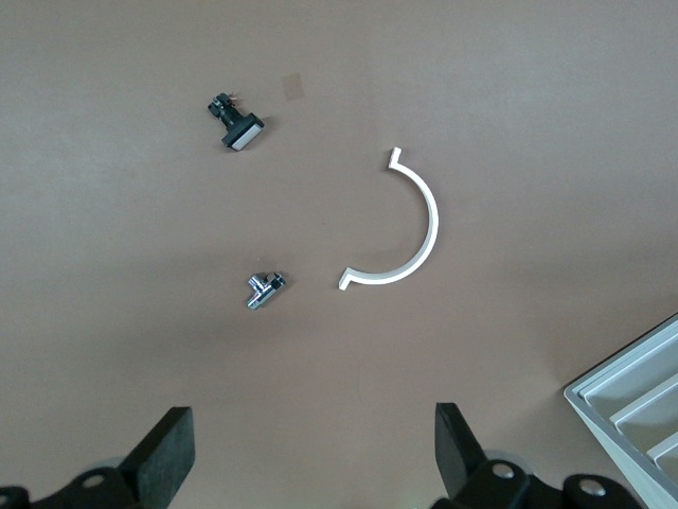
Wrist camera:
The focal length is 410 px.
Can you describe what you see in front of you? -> A white curved piece, a small shiny T-shaped fitting and a small black part lie spread out on a plain beige-grey surface, with a pale compartmented tray at the right edge and my dark gripper fingers at the bottom.
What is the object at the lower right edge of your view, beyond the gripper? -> A pale tray with compartments.
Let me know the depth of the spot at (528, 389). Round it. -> The depth of the spot at (528, 389) is 59 cm.
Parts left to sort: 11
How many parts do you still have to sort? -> I still have 11 parts to sort.
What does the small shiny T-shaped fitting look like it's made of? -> It looks like it's made of shiny metal.
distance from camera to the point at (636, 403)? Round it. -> The distance from the camera to the point at (636, 403) is 50 cm.
